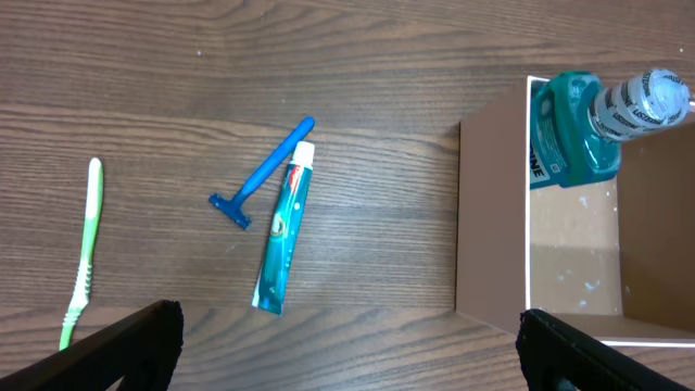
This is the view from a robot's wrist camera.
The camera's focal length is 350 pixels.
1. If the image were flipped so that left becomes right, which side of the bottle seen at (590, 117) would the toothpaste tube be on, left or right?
right
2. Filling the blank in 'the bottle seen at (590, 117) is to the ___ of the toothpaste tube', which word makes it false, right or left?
left
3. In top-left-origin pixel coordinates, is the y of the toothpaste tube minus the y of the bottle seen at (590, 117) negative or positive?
positive
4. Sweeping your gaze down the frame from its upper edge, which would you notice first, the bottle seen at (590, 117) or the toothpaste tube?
the bottle
